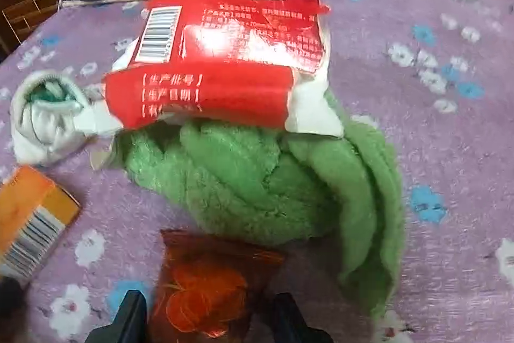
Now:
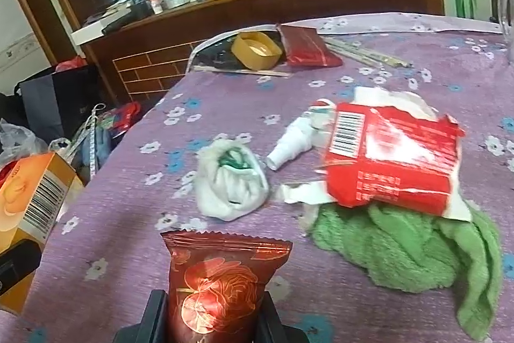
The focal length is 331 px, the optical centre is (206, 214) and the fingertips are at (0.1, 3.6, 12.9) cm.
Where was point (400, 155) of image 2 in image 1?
[225, 49]
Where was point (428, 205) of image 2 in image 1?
[254, 113]
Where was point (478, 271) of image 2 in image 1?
[358, 213]
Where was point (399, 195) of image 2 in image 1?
[202, 102]
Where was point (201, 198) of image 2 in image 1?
[14, 144]
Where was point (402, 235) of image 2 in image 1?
[222, 163]
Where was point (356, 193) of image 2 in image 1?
[141, 106]
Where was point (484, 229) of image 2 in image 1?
[368, 148]
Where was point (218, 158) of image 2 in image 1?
[26, 94]
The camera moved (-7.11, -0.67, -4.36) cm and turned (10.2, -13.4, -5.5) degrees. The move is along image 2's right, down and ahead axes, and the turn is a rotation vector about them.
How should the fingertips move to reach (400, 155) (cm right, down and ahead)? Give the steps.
Same point in image 1: (225, 49)
Lens distortion: too large to triangulate
Depth by eye ~ 17.1 cm
Right of the camera ~ 11.6 cm
Down from the camera ~ -3.5 cm
Offset = (right, down, depth) - fingertips = (11.6, -3.5, 17.1) - (0.1, 3.6, 12.9) = (11.5, -7.1, 4.2) cm
Would closing now pinch that exact spot? no
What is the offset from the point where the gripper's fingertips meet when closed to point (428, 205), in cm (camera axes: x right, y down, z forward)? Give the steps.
Same point in image 1: (254, 113)
Lens distortion: too large to triangulate
Depth by eye ~ 13.8 cm
Right of the camera ~ 11.1 cm
Down from the camera ~ -0.4 cm
Offset = (right, down, depth) - fingertips = (11.1, -0.4, 13.8) - (0.1, 3.6, 12.9) = (11.0, -4.0, 0.9) cm
Would closing now pinch that exact spot? no
